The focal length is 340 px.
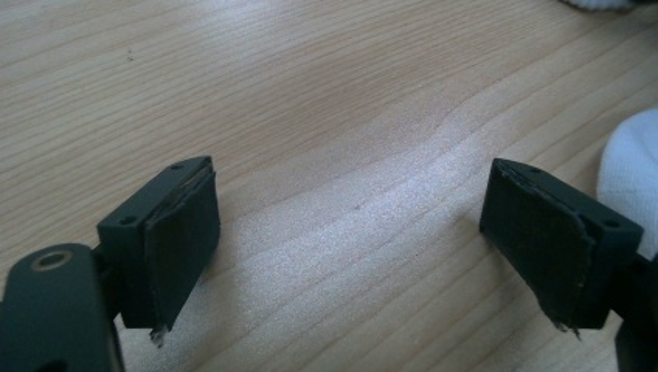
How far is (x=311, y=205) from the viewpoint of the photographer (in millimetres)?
106

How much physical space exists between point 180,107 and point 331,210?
66 mm

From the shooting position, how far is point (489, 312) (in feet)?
0.307

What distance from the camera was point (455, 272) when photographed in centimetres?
9.8

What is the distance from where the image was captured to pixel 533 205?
7.4 cm

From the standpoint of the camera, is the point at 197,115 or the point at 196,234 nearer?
the point at 196,234

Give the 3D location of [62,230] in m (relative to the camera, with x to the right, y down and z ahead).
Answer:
(-0.080, 0.014, 0.100)

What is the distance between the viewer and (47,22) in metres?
0.135

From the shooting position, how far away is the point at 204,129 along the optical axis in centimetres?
11.6

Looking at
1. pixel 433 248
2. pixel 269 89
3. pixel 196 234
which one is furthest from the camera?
pixel 269 89

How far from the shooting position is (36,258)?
0.207 feet

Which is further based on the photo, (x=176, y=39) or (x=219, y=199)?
(x=176, y=39)

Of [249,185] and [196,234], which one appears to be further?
[249,185]

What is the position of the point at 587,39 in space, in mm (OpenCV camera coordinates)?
(108, -61, 138)

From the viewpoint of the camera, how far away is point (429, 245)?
10.1cm

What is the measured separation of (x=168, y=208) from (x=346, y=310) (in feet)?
0.177

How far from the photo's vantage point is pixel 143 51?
130 millimetres

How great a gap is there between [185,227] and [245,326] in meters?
0.034

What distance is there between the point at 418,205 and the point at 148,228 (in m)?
0.076

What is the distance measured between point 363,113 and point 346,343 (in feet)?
0.246

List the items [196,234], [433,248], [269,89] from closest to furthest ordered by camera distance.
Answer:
[196,234], [433,248], [269,89]

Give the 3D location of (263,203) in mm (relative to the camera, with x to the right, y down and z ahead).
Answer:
(-20, 6, 105)

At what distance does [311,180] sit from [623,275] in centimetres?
7.9
